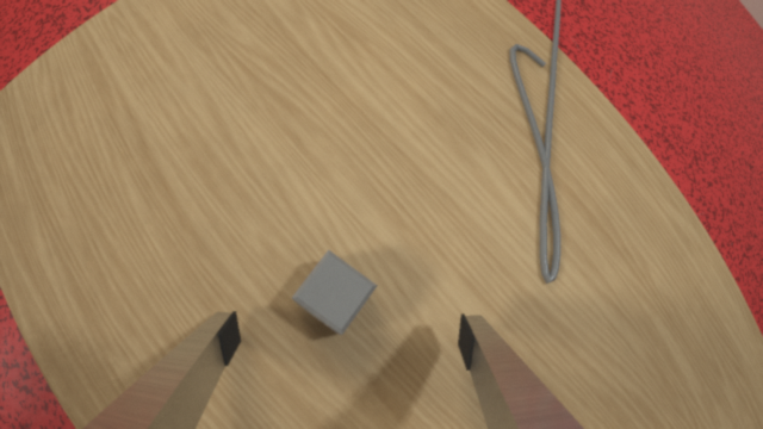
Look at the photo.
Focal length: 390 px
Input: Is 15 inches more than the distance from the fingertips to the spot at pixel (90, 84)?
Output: Yes
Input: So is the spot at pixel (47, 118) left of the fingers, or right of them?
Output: Left
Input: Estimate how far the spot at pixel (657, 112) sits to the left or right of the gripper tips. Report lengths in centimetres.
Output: 21 centimetres right
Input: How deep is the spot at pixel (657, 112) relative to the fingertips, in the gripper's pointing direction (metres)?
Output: About 0.11 metres
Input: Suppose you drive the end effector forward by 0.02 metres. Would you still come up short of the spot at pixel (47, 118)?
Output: Yes
